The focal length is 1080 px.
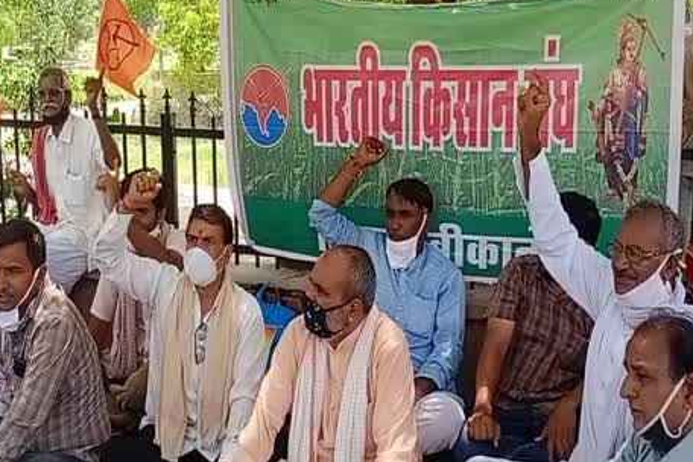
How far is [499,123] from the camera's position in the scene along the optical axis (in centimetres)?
501

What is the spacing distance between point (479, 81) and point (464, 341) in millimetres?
1208

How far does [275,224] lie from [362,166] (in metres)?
0.72

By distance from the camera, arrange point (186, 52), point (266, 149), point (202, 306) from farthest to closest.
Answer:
point (186, 52) → point (266, 149) → point (202, 306)

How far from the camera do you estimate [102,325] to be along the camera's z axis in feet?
16.9

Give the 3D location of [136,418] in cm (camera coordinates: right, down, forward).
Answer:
(-96, 85, 487)

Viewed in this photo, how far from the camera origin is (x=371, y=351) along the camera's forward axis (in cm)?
363

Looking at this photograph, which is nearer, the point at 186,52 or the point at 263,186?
the point at 263,186

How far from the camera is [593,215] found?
4677 mm

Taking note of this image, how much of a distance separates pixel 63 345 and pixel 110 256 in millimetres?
669

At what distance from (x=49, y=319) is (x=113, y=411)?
1.03 meters

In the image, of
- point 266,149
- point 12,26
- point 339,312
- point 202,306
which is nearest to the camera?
point 339,312

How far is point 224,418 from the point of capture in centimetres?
433

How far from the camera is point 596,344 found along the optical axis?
381 centimetres

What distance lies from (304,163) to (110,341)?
51.0 inches

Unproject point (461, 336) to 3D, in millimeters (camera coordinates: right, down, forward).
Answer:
(501, 462, 4780)

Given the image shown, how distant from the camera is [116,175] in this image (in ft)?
19.5

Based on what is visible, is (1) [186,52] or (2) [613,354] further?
(1) [186,52]

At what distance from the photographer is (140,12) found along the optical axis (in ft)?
102

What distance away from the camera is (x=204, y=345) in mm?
4281

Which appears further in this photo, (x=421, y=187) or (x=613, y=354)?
(x=421, y=187)

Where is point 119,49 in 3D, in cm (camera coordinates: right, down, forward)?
(-119, -95, 556)

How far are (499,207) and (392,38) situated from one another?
943 millimetres
